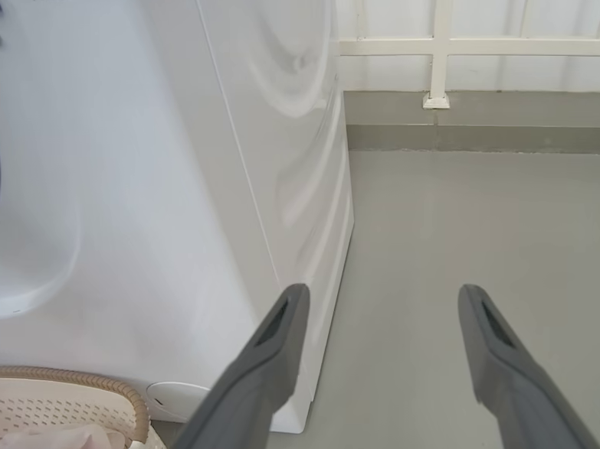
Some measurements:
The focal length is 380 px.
Pixel (349,57) or pixel (355,330): which one is farther away from the camera? Answer: Pixel (349,57)
Pixel (142,446) or pixel (5,43): which one is farther away from the camera? Answer: Pixel (142,446)
Pixel (336,114) or pixel (139,124): which one is farther away from the camera? Answer: Pixel (336,114)
